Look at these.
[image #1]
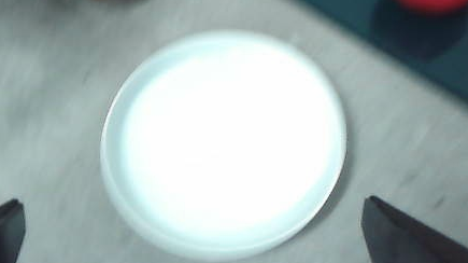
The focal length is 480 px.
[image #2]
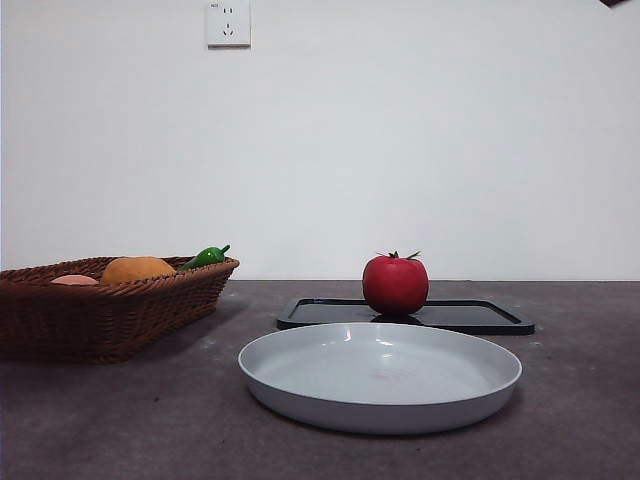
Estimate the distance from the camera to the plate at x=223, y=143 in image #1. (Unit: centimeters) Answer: Approximately 39 cm.
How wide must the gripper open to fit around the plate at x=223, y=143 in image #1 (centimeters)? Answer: Approximately 19 cm.
